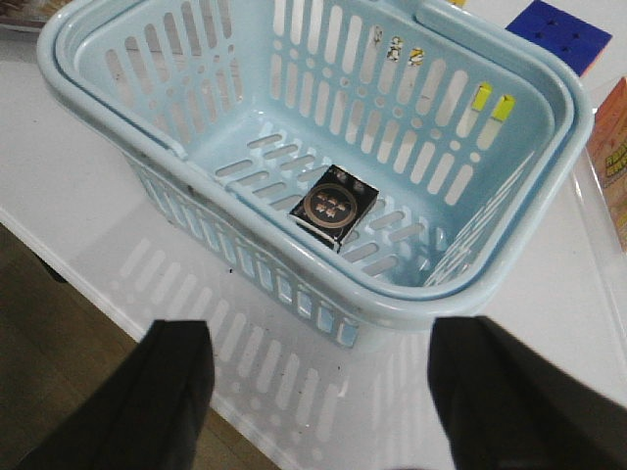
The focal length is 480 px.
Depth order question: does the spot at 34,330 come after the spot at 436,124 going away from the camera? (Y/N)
Y.
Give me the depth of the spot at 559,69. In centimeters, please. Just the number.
31.7
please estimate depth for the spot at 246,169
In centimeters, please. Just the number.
48.2
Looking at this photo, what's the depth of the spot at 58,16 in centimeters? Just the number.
30.9
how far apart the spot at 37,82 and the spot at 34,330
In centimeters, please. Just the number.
88.7
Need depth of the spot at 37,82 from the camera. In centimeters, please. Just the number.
53.1
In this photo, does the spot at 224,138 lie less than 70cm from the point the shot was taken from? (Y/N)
Y.
